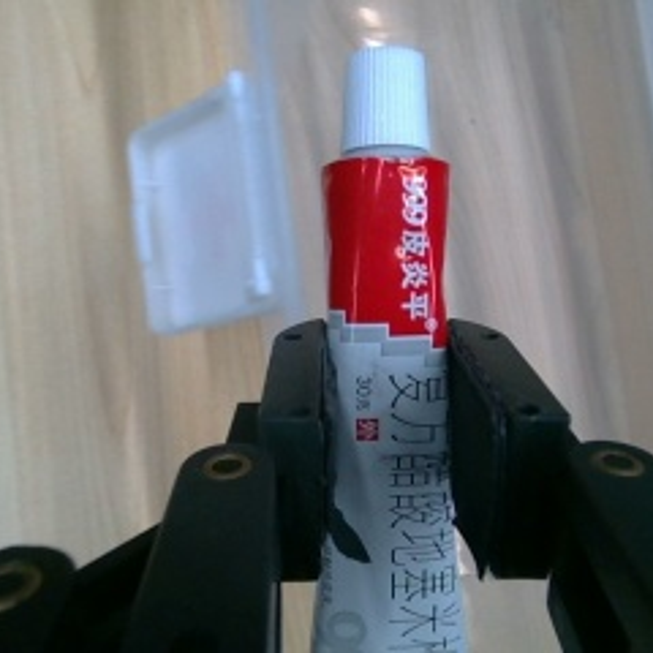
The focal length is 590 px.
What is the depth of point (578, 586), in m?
0.07
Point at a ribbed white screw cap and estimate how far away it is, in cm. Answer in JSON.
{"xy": [387, 112], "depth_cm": 9.5}
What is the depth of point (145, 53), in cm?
25.1
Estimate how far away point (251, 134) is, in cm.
15.7
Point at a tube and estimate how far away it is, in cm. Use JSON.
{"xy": [390, 605], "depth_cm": 9.2}
